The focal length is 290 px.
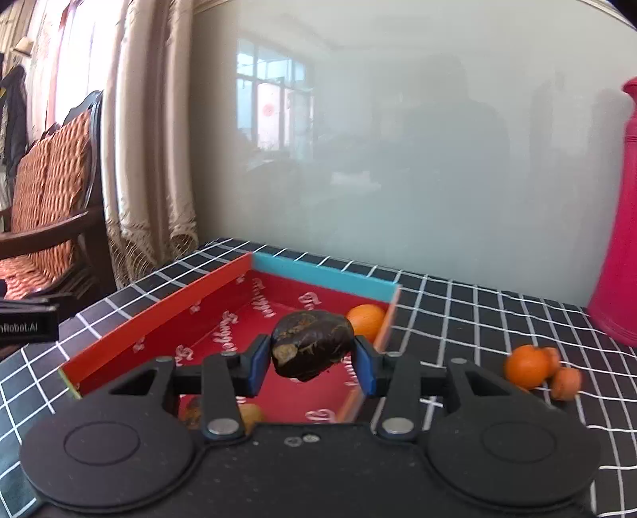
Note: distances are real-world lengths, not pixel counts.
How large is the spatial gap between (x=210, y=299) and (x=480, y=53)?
0.51m

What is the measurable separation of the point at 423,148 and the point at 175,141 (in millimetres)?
458

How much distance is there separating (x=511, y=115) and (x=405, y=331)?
356mm

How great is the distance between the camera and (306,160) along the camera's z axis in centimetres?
49.2

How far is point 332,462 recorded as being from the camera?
47mm

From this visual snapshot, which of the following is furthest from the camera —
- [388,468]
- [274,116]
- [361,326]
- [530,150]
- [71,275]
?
[71,275]

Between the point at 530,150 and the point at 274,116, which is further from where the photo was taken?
the point at 274,116

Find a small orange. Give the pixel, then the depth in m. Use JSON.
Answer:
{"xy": [366, 321], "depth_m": 0.260}

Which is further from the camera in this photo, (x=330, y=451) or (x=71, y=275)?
(x=71, y=275)

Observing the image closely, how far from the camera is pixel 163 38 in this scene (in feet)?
1.34

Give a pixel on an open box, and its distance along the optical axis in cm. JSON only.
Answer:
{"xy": [159, 315], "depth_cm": 22.3}

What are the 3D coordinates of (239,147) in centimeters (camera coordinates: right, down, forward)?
(-14.5, -24.5, 54.0)

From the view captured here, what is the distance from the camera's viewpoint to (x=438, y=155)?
39.7cm

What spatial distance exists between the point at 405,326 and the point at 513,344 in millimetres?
134

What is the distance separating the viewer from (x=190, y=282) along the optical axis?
388 millimetres

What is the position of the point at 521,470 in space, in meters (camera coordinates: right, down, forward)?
(0.039, 0.037, 0.035)

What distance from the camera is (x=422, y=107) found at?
0.38 m

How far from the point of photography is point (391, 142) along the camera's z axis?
1.380 ft

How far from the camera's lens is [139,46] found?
38.3cm

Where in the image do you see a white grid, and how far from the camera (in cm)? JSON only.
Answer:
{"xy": [458, 315], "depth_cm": 32.8}

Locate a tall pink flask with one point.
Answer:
(615,255)
